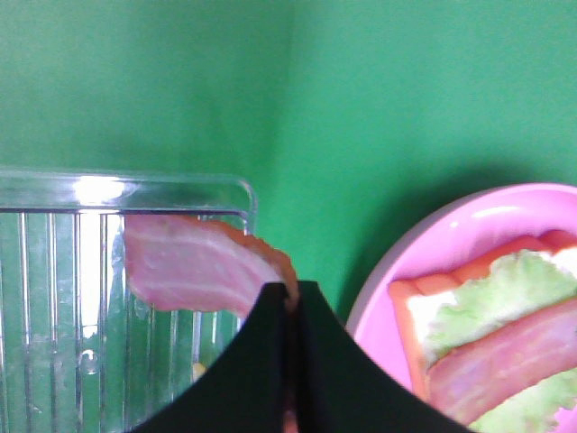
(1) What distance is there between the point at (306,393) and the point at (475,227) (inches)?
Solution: About 7.9 in, straight-line.
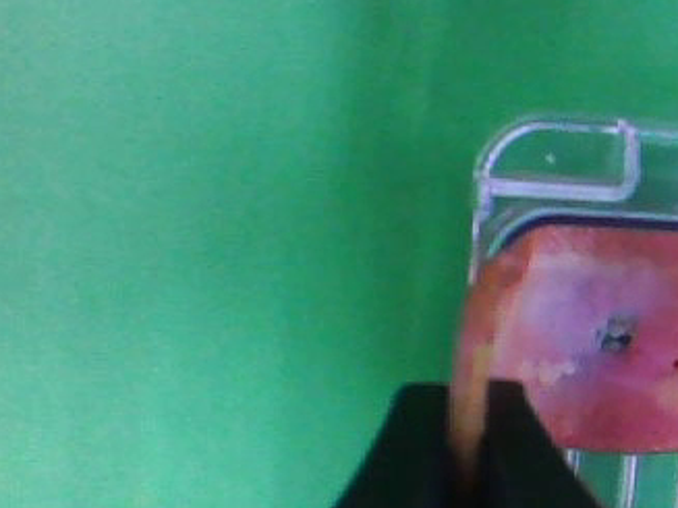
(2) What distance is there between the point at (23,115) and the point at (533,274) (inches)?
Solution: About 3.7 in, straight-line.
